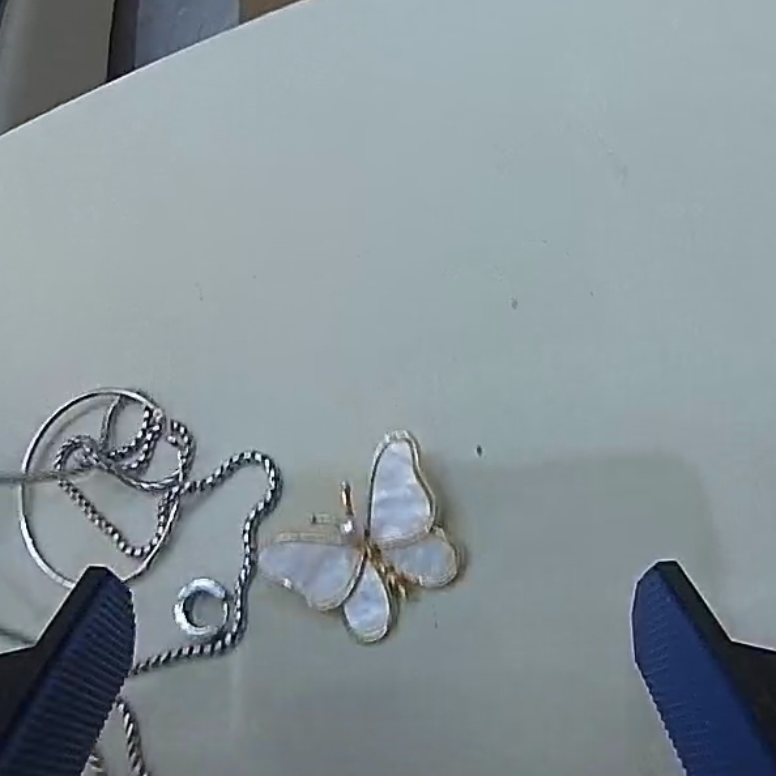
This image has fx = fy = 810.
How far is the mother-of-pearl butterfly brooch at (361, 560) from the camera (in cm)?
17.1
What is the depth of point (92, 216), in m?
0.231
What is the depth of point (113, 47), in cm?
93.2
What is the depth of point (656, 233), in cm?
17.1
